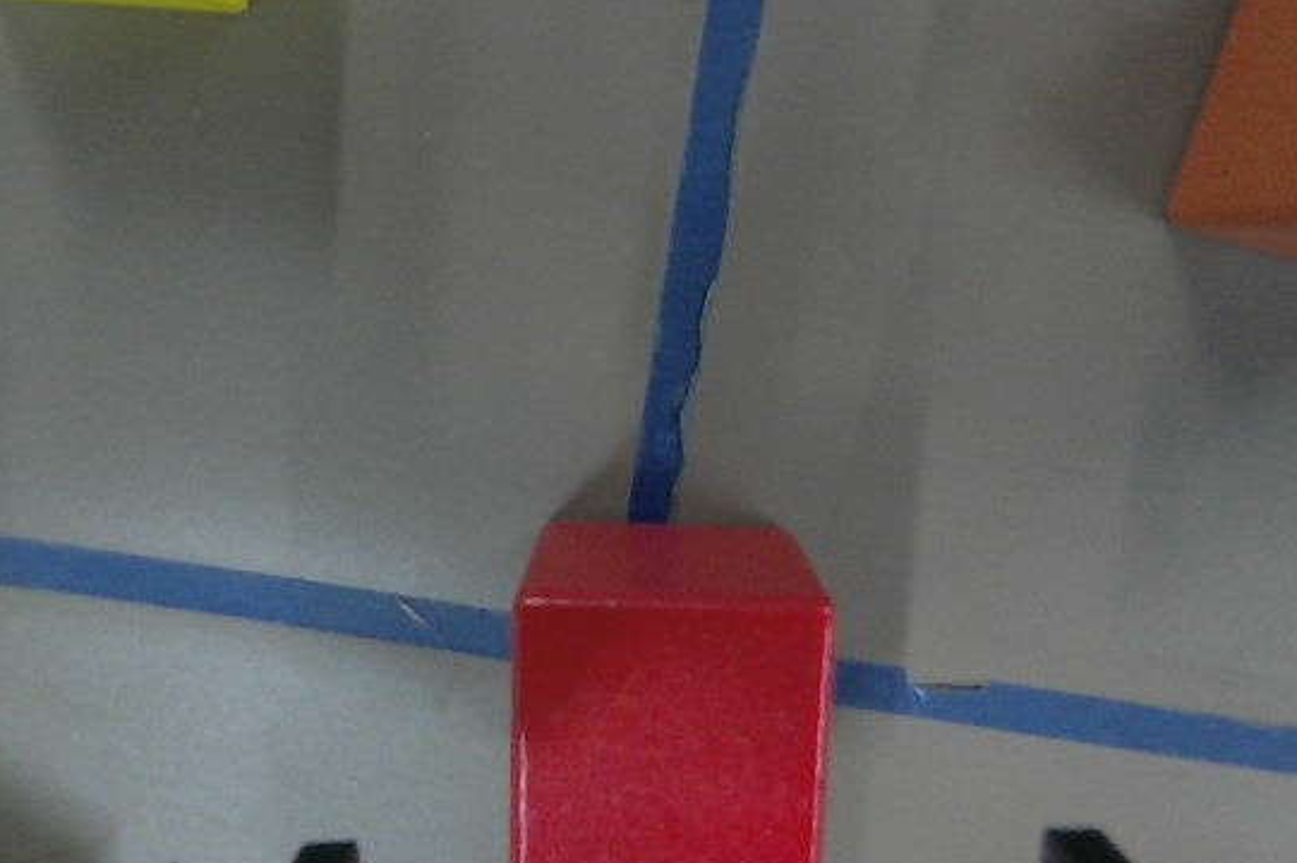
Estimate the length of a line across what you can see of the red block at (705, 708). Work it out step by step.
True span: about 4.8 cm
Opposite edges: (513, 704), (827, 712)
Span in pixels = sqrt((827 - 513)^2 + (712 - 704)^2) = 314 px
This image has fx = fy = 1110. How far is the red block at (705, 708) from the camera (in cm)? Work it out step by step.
Depth = focal length * true span / span in pixels = 1110 * 4.8 / 314 = 17.0 cm
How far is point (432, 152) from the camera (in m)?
0.205
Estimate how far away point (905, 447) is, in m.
0.212
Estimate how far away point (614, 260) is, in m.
0.208
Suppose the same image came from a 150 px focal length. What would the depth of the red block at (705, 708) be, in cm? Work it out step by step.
Depth = focal length * true span / span in pixels = 150 * 4.8 / 314 = 2.3 cm
